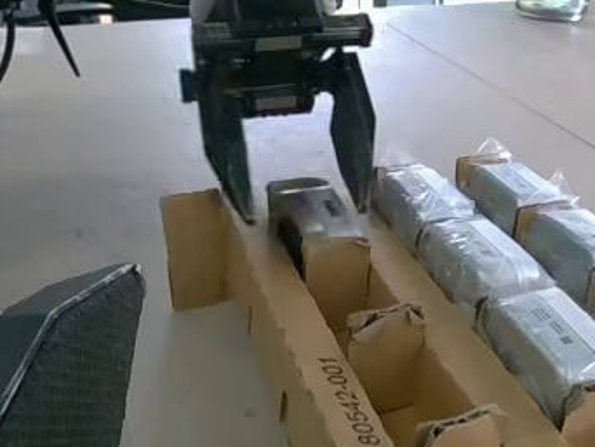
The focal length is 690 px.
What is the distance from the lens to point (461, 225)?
26.3 cm

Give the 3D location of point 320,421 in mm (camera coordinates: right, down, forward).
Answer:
(7, 56, 193)

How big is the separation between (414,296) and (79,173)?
22.7 cm

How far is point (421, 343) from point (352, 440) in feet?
0.174

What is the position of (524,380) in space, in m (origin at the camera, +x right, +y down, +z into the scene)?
(0.069, 0.047, 0.205)

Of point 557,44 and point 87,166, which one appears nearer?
point 87,166

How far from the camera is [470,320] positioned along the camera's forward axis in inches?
9.15

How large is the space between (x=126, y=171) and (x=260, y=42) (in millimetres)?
149

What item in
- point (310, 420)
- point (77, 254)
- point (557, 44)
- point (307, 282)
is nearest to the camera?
point (310, 420)

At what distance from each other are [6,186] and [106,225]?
7.2 centimetres

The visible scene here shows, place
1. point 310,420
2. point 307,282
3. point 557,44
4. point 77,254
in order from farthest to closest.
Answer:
1. point 557,44
2. point 77,254
3. point 307,282
4. point 310,420

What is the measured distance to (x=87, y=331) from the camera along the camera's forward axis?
8.1 cm

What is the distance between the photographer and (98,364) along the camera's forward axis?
8.3cm

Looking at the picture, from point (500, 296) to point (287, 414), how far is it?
0.081 metres

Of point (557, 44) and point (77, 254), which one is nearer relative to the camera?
point (77, 254)

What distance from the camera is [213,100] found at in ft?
0.925

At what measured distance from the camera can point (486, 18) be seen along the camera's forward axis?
0.735 meters

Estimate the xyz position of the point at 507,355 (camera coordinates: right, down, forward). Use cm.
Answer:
(6.6, 4.1, 21.3)

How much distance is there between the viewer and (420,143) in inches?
17.23

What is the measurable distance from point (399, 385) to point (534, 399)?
0.150ft

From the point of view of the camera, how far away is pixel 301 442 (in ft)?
0.697

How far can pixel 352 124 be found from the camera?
290 millimetres

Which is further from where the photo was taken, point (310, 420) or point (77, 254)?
point (77, 254)
